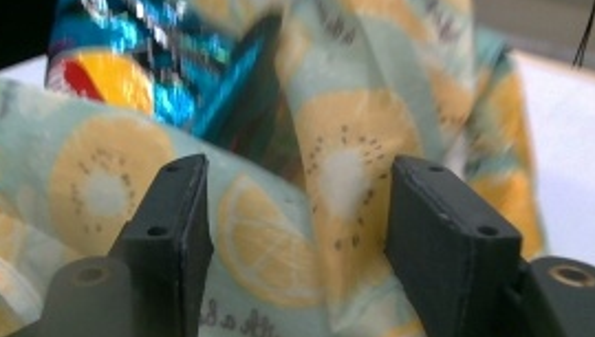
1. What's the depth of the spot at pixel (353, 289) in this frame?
Estimated at 10.0 centimeters.
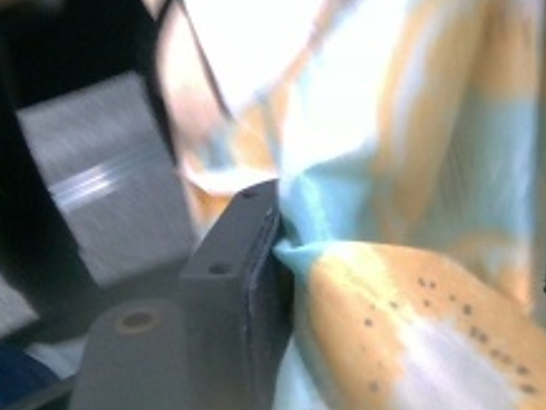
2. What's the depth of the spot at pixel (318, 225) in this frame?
Estimated at 8.8 centimeters.
